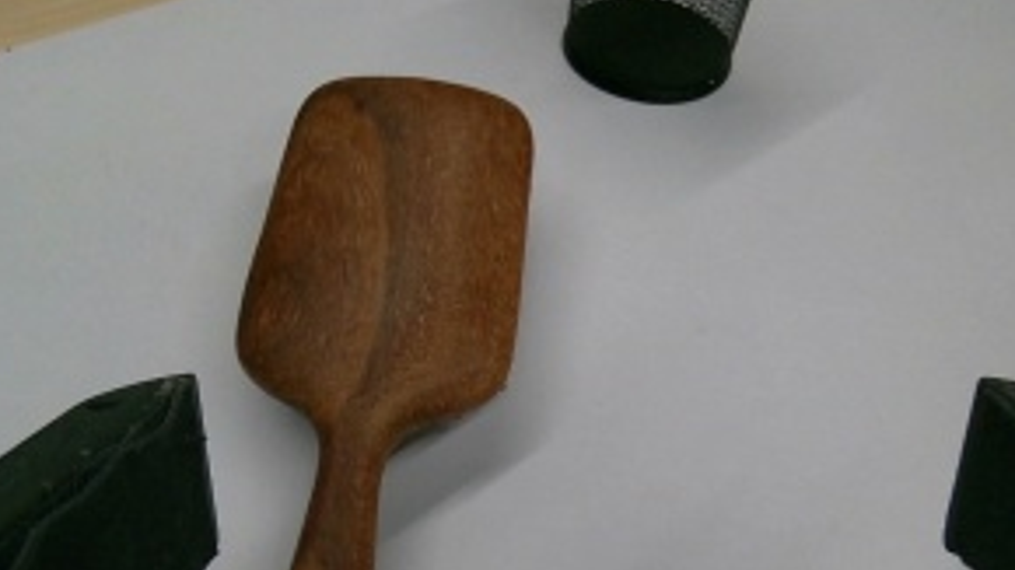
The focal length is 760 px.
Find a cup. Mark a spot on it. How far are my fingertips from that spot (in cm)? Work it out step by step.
Where the fingertips would meet: at (600, 415), depth ≈ 11.2 cm
Cup: at (652, 29), depth ≈ 32.9 cm
Forward = object depth − fingertip depth = 32.9 − 11.2 = 21.7 cm
Right of the fingertips ≈ 4.2 cm
Down from the fingertips ≈ -16.4 cm
Total distance = √(forward² + right² + down²) = √(21.7² + 4.2² + (-16.4)²) = 27.5 cm
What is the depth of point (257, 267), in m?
0.229
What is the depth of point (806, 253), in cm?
30.5
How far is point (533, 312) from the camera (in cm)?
27.5
